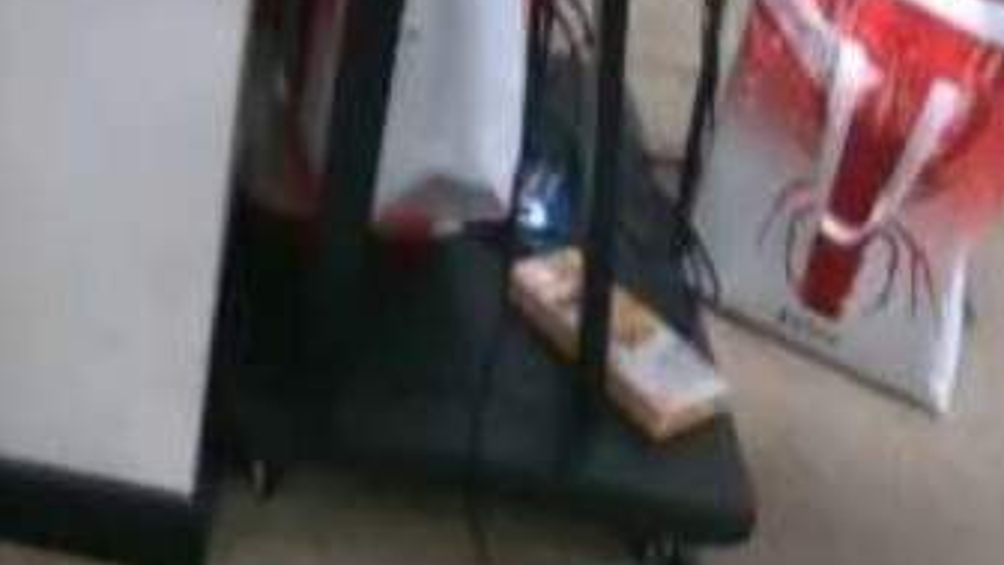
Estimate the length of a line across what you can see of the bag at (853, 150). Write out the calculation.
Real span: about 25.6 cm
Edge pixels: (721, 101), (998, 205)
Span in pixels = sqrt((998 - 721)^2 + (205 - 101)^2) = 296 px
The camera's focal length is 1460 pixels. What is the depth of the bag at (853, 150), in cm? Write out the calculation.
Depth = focal length * real span / span in pixels = 1460 * 25.6 / 296 = 126.3 cm
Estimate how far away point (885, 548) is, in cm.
120.9
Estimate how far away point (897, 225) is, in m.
1.324
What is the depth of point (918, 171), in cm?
130.5
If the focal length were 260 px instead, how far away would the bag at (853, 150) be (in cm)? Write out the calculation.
Depth = focal length * real span / span in pixels = 260 * 25.6 / 296 = 22.5 cm
